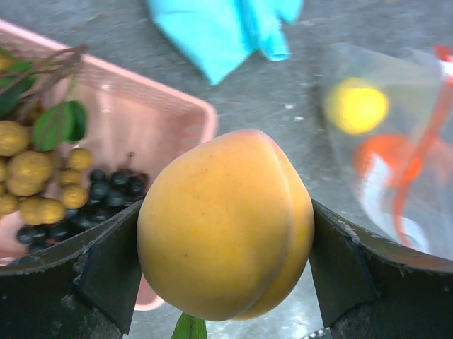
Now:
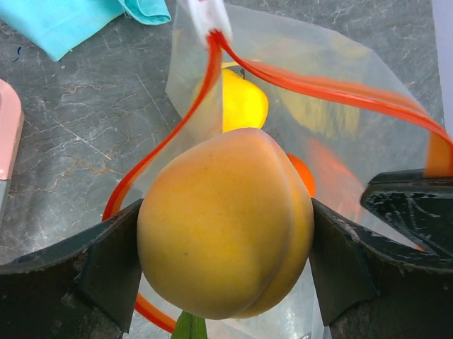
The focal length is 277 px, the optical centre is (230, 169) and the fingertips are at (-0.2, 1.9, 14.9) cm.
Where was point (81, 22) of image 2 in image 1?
[232, 57]
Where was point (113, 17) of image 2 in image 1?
[251, 52]
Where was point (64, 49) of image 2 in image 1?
[220, 77]
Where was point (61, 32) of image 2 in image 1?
[218, 64]
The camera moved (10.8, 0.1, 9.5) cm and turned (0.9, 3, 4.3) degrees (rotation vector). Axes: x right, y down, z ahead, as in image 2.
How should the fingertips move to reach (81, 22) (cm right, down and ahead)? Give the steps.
Same point in image 1: (232, 57)
Lens distortion: small
Corrected for the turn = (232, 57) rotated by (-0.9, -3, -4.3) degrees = (209, 63)
Parallax in x = 209 - 81 = 128 px
Pixels from centre = 209 - 230 = -21 px
Depth = (focal length * move right - pixels from centre * move ahead) / parallax = (277 * 10.8 - (-21) * 9.5) / 128 = (2991.6 - (-199.5)) / 128 = 3191.1 / 128 = 24.9 cm
Right of the camera ~ -13.6 cm
Down from the camera ~ -13.4 cm
From the fingertips = (right, down, depth) - fingertips = (-13.6, -13.4, 24.9) - (-0.2, 1.9, 14.9) = (-13.4, -15.3, 10.0) cm
If I closed now, would that point be between the fingertips? no
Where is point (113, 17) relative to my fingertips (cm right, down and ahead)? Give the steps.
Same point in image 1: (251, 52)
Lens distortion: small
Corrected for the turn = (251, 52) rotated by (-0.9, -3, -4.3) degrees = (228, 57)
Parallax in x = 228 - 113 = 115 px
Pixels from centre = 228 - 230 = -2 px
Depth = (focal length * move right - pixels from centre * move ahead) / parallax = (277 * 10.8 - (-2) * 9.5) / 115 = (2991.6 - (-19)) / 115 = 3010.6 / 115 = 26.2 cm
Right of the camera ~ -11.2 cm
Down from the camera ~ -14.6 cm
From the fingertips = (right, down, depth) - fingertips = (-11.2, -14.6, 26.2) - (-0.2, 1.9, 14.9) = (-11.0, -16.5, 11.3) cm
If I closed now, would that point be between the fingertips? no
